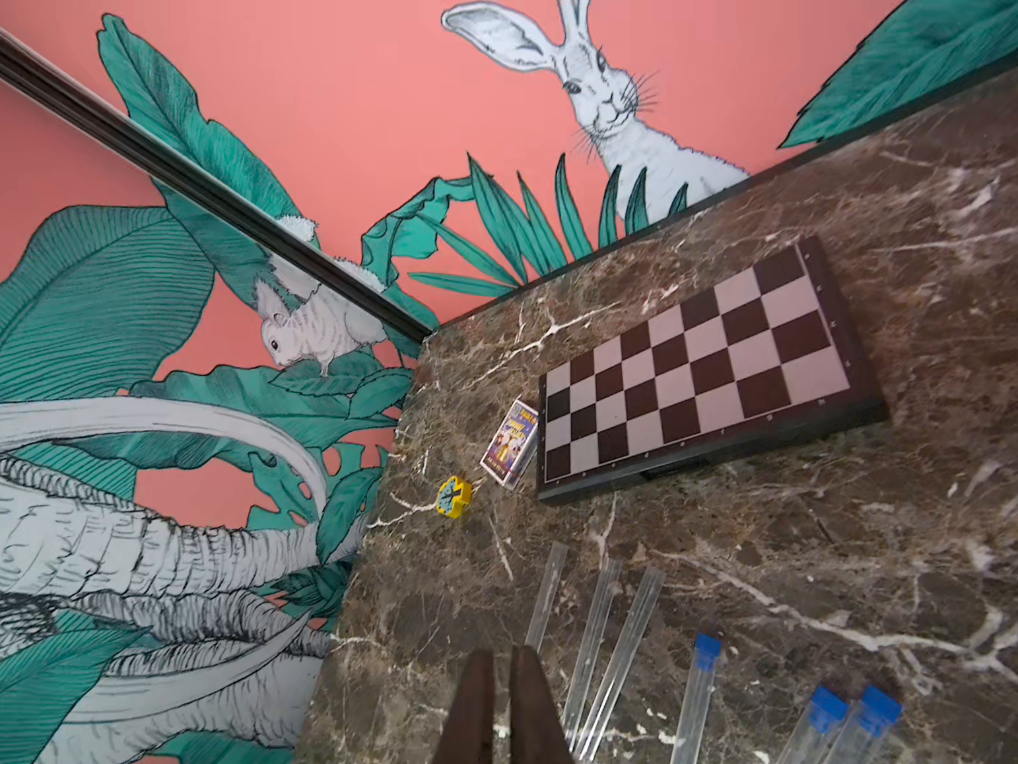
Looking at this picture, how long is the chessboard? Roughly is fine.
273 millimeters
Now determine: the yellow-and-blue toy or the test tube seen at 699,683, which is farther from the camera?
the yellow-and-blue toy
please estimate depth for the chessboard
Roughly is fine.
343 millimeters
